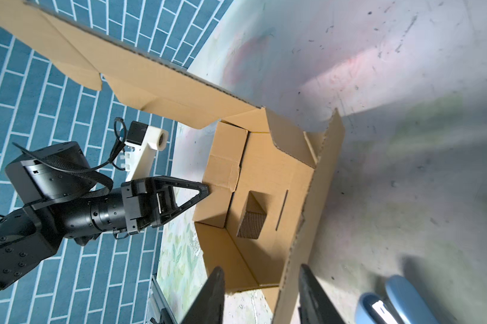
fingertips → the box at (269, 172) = 6.6 in.
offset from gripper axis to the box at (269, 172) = Right: 0.7 in and down: 1.6 in.
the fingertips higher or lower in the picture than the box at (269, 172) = Lower.
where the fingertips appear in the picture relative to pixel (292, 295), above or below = Above.
